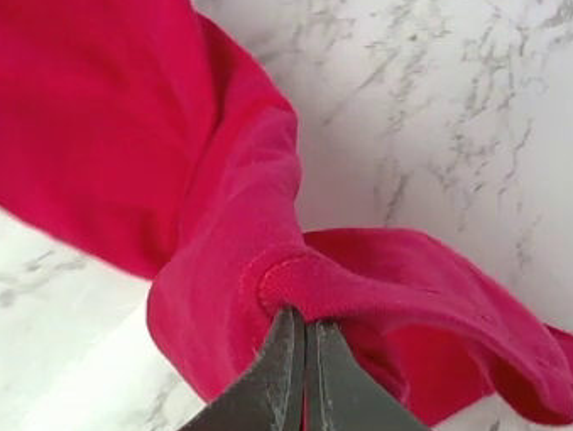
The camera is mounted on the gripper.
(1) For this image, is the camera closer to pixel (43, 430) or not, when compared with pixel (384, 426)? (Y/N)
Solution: N
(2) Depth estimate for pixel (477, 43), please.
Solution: roughly 494mm
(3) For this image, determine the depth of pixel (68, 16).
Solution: roughly 418mm
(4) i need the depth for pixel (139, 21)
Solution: roughly 386mm
